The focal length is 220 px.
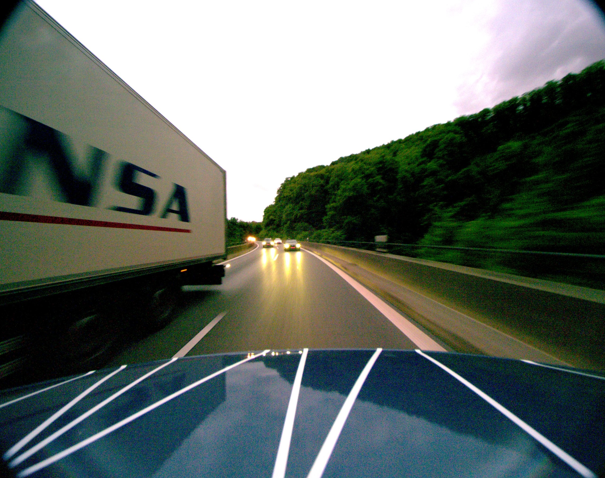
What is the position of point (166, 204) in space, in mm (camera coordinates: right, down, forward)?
(-2533, -638, 4132)

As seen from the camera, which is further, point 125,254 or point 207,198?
point 207,198

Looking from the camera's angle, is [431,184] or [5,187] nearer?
[5,187]

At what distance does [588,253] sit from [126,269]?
14615 millimetres

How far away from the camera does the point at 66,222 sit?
2.40 m

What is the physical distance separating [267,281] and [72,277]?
659 cm

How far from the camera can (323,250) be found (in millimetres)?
20656

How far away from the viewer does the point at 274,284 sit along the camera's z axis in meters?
8.06

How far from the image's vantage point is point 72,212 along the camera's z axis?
8.08ft

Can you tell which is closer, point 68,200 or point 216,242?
point 68,200

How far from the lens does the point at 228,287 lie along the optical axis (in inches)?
315

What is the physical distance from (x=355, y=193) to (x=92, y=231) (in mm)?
64626

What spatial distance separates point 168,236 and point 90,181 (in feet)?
5.26

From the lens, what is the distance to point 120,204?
310 cm

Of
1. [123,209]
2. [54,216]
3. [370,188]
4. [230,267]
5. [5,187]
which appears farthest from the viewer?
[370,188]

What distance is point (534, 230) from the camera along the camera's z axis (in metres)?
9.50

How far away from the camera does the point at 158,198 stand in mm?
3906

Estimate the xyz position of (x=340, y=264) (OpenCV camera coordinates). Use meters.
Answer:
(2.01, 1.33, 11.28)

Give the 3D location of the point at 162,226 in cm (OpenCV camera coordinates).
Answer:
(-253, -23, 400)

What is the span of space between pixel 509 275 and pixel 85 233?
12565mm

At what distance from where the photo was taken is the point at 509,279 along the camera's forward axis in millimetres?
8699

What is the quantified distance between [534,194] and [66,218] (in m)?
27.0

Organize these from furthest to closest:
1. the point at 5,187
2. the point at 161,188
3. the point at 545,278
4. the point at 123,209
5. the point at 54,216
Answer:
the point at 545,278, the point at 161,188, the point at 123,209, the point at 54,216, the point at 5,187
